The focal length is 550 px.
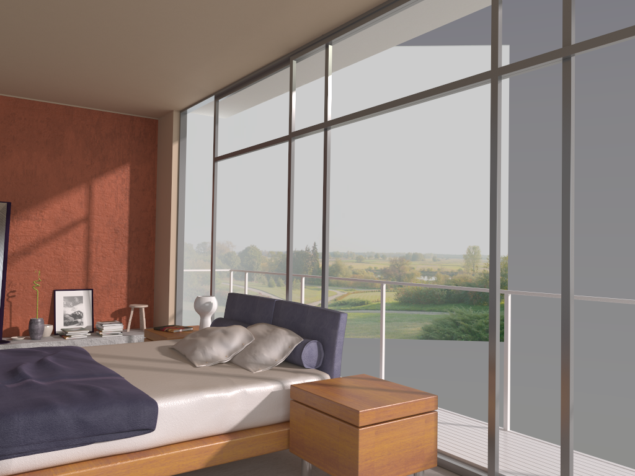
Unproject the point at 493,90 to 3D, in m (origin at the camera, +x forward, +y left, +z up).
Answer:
(3.20, -1.03, 0.86)

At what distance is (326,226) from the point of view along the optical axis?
4580mm

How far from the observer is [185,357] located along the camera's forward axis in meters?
3.95

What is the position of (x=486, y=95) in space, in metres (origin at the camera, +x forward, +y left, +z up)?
(23.60, -7.25, 6.11)

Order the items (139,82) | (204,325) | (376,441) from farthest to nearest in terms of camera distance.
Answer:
(139,82), (204,325), (376,441)

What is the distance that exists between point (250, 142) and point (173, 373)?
21564mm

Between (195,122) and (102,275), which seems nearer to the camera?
(102,275)

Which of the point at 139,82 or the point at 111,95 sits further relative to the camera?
the point at 111,95

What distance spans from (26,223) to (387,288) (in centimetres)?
1837

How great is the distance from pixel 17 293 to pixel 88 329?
93 cm

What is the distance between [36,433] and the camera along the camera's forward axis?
2485mm

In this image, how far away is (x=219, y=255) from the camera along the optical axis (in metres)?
24.3

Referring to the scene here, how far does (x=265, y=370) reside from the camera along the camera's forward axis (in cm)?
351

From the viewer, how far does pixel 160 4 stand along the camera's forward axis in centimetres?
408

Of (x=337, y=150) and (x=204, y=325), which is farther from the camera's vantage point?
(x=337, y=150)

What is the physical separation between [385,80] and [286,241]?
8245 mm

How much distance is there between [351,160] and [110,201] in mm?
17470

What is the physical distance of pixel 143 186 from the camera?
7497 millimetres

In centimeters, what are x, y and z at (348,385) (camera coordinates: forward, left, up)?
(320, -18, -86)

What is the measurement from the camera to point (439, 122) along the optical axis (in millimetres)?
23710

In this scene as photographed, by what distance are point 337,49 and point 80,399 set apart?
3.61m

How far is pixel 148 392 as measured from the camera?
2.98 metres

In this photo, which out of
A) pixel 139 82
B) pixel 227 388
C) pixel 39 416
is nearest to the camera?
pixel 39 416
